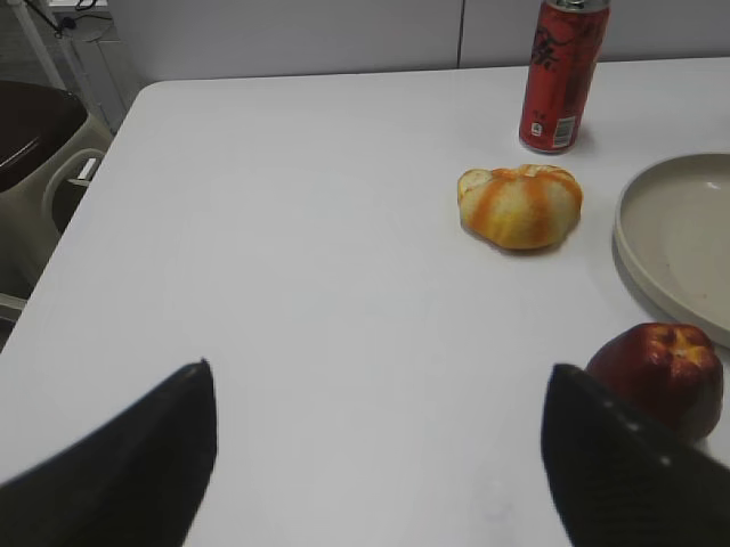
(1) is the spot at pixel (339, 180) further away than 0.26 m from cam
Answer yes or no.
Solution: yes
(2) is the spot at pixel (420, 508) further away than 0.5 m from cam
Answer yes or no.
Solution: no
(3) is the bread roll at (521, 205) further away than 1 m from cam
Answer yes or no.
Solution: no
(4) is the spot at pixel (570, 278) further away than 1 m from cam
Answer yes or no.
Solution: no
